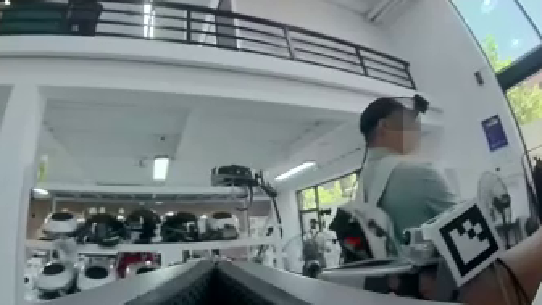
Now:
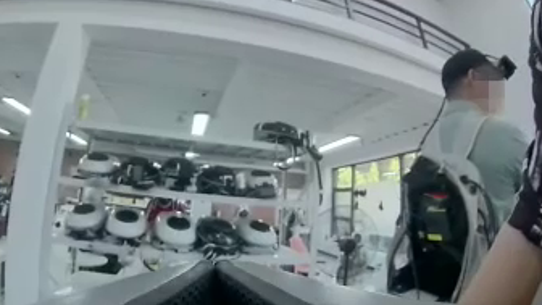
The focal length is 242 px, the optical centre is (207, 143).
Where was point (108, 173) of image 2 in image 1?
[74, 232]
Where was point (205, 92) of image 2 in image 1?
[163, 136]
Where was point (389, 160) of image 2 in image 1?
[349, 177]
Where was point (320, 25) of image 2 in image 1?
[263, 69]
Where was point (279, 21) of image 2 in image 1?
[226, 70]
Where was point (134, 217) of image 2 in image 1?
[104, 272]
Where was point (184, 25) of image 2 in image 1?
[136, 81]
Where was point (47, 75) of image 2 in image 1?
[6, 138]
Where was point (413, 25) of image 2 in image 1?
[353, 53]
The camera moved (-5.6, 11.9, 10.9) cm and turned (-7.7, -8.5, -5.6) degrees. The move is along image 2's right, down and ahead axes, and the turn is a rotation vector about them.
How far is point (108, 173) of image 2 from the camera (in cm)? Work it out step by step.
In image 1: (74, 232)
Lens distortion: too large to triangulate
Depth by eye ~ 167.3 cm
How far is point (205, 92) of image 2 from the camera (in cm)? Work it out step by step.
In image 1: (163, 136)
Lens distortion: small
With the camera's turn undone = (163, 136) rotated by (7.7, 8.5, 5.6) degrees = (201, 101)
Shift in y = 101 - 92 = 9 px, too small to triangulate
Depth by eye ~ 339.6 cm
